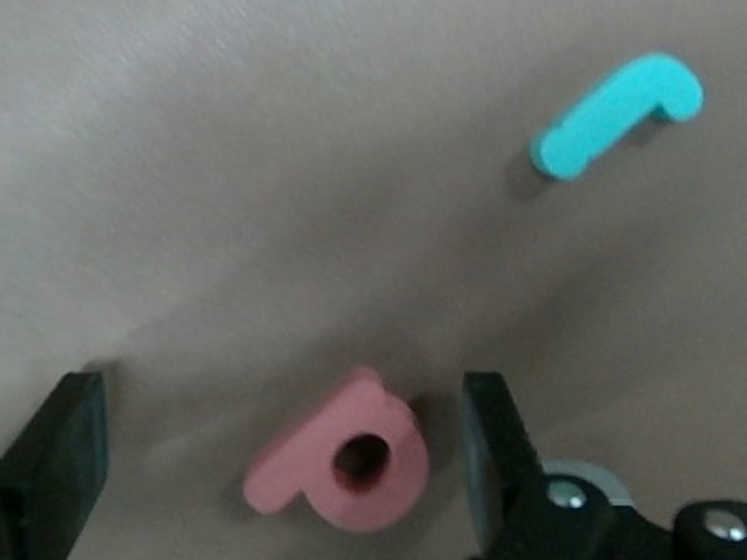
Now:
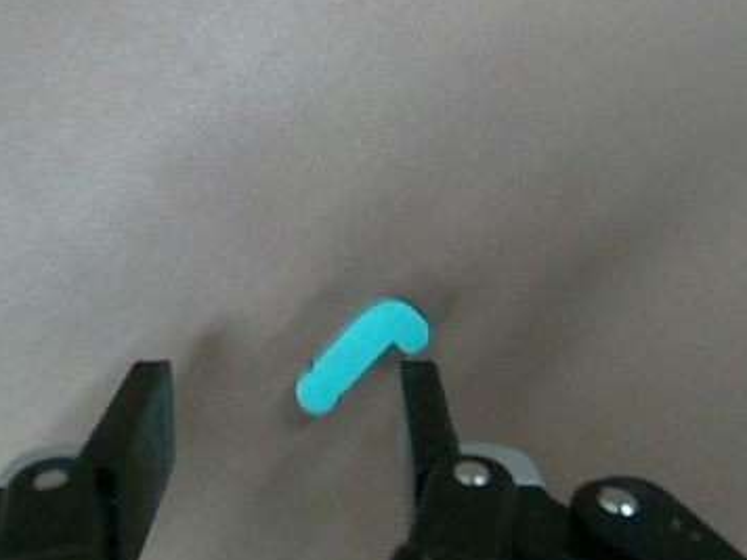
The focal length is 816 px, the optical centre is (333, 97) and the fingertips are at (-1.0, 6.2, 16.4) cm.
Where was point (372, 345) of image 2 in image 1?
[630, 107]
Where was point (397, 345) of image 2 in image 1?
[664, 108]
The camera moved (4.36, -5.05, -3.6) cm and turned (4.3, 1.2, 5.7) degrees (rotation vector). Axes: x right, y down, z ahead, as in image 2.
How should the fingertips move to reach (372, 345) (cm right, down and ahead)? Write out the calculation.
Match in image 1: (630, 107)
Lens distortion: small
Corrected for the turn = (630, 107) rotated by (-4.3, -1.2, -5.7) degrees = (614, 139)
Parallax in x = 614 - 372 = 242 px
Pixels from centre = 614 - 333 = 281 px
Depth = (focal length × move right - pixels from centre × move ahead) / parallax = (816 × 4.36 - 281 × (-3.6)) / 242 = (3557.76 - (-1011.6)) / 242 = 4569.36 / 242 = 18.9 cm
Right of the camera = (x - centre x) × depth / focal length = (372 - 333) × 18.9 / 816 = 0.9 cm
Down from the camera = (y - centre y) × depth / focal length = (345 - 97) × 18.9 / 816 = 5.7 cm
From the fingertips = (right, down, depth) - fingertips = (0.9, 5.7, 18.9) - (-1.0, 6.2, 16.4) = (1.9, -0.5, 2.5) cm
Between the fingers? no
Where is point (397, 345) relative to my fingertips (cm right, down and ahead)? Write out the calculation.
Match in image 1: (664, 108)
Lens distortion: small
Corrected for the turn = (664, 108) rotated by (-4.3, -1.2, -5.7) degrees = (648, 137)
Parallax in x = 648 - 397 = 251 px
Pixels from centre = 648 - 333 = 315 px
Depth = (focal length × move right - pixels from centre × move ahead) / parallax = (816 × 4.36 - 315 × (-3.6)) / 251 = (3557.76 - (-1134)) / 251 = 4691.76 / 251 = 18.7 cm
Right of the camera = (x - centre x) × depth / focal length = (397 - 333) × 18.7 / 816 = 1.5 cm
Down from the camera = (y - centre y) × depth / focal length = (345 - 97) × 18.7 / 816 = 5.7 cm
From the fingertips = (right, down, depth) - fingertips = (1.5, 5.7, 18.7) - (-1.0, 6.2, 16.4) = (2.5, -0.5, 2.3) cm
Between the fingers? no
